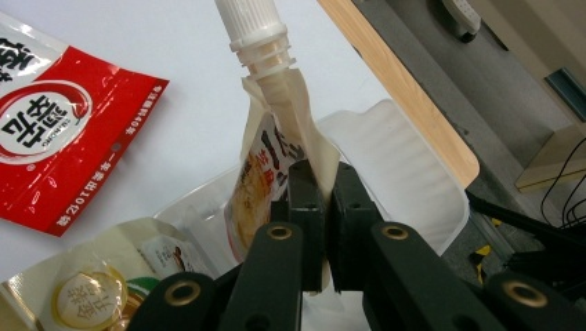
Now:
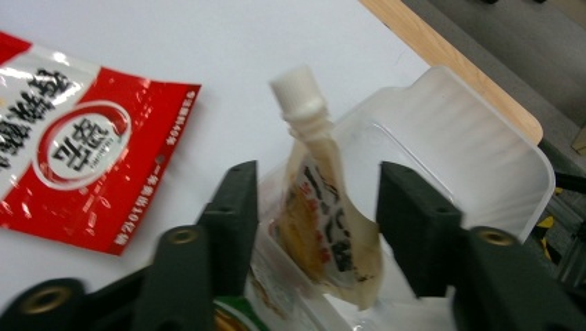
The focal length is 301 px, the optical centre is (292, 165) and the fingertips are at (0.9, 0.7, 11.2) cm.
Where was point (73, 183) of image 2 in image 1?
[20, 159]
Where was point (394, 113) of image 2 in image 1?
[348, 135]
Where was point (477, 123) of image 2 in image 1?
[416, 155]
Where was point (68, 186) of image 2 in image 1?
[14, 161]
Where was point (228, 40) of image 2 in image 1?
[205, 41]
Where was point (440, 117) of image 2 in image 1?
[386, 145]
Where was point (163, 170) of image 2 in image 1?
[118, 158]
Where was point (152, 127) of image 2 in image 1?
[113, 114]
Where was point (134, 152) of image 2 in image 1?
[91, 136]
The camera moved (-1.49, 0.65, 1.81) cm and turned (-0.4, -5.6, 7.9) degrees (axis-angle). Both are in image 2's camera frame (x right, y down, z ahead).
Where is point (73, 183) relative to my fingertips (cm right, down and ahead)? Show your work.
Same point in image 1: (20, 159)
Lens distortion: small
Corrected for the turn = (20, 159) rotated by (0.4, 5.6, -7.9) degrees = (71, 190)
Parallax in y = 190 − 183 = 7 px, too small to triangulate
Depth by eye ≈ 22.6 cm
Right of the camera ≈ -16.6 cm
Down from the camera ≈ 1.4 cm
Offset = (right, down, depth) − fingertips = (-16.6, 1.4, 22.6) − (0.9, 0.7, 11.2) = (-17.5, 0.7, 11.4) cm
Between the fingers? no
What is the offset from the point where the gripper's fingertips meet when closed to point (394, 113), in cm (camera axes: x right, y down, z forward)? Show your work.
Same point in image 1: (348, 135)
Lens distortion: small
Corrected for the turn = (348, 135) rotated by (0.4, 5.6, -7.9) degrees = (374, 123)
Parallax in x = 374 − 394 = -20 px
Pixels from centre = 374 − 292 = 82 px
Depth = (focal length × move right − pixels from centre × move ahead) / parallax = (301 × (-1.49) − 82 × 1.81) / (-20) = (-448.49 − 148.42) / (-20) = -596.91 / (-20) = 29.8 cm
Right of the camera = (x − centre x) × depth / focal length = (394 − 292) × 29.8 / 301 = 10.1 cm
Down from the camera = (y − centre y) × depth / focal length = (113 − 165) × 29.8 / 301 = -5.1 cm
Offset = (right, down, depth) − fingertips = (10.1, -5.1, 29.8) − (0.9, 0.7, 11.2) = (9.2, -5.8, 18.6) cm
Between the fingers? no
